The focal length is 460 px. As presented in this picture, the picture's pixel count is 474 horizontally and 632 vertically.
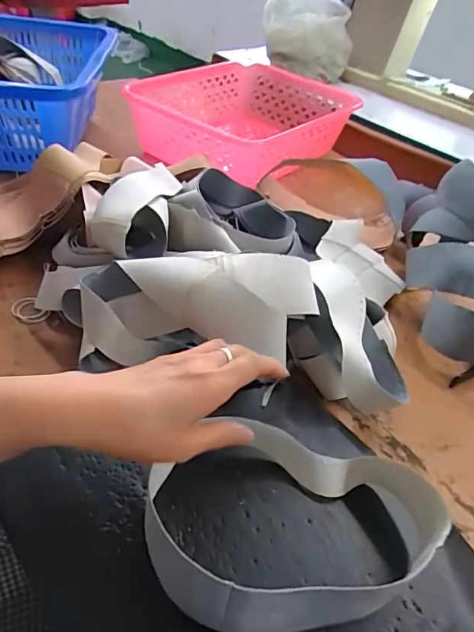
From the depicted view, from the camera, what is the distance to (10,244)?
59.2 centimetres

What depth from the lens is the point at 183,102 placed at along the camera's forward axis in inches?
38.15

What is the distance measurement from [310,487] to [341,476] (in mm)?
29

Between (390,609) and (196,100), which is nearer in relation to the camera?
(390,609)

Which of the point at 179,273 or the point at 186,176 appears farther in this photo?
the point at 186,176

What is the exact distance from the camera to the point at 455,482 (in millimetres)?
473

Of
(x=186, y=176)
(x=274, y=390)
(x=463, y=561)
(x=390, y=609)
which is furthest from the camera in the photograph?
(x=186, y=176)

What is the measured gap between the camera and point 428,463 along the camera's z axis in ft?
1.591

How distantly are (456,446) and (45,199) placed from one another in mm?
582

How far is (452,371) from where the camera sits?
58.7cm

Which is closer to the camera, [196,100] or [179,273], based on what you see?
[179,273]

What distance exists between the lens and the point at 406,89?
3.803 ft

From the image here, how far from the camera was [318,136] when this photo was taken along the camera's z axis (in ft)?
3.057

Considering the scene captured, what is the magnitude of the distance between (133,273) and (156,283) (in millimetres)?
36

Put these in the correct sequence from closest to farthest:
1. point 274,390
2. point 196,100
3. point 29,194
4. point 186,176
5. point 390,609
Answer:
point 390,609
point 274,390
point 29,194
point 186,176
point 196,100

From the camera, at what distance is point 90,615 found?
420 mm

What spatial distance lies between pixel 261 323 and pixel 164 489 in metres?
0.181

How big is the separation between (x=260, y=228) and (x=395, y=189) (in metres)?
0.207

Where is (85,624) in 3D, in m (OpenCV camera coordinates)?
(-0.145, 0.292, 0.416)

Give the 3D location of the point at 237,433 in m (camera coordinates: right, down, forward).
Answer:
(-0.001, 0.086, 0.332)

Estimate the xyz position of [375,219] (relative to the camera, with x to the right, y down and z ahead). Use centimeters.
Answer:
(26.1, -18.2, 90.1)

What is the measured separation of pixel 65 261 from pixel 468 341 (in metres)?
0.504

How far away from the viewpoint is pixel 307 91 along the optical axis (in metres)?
1.042
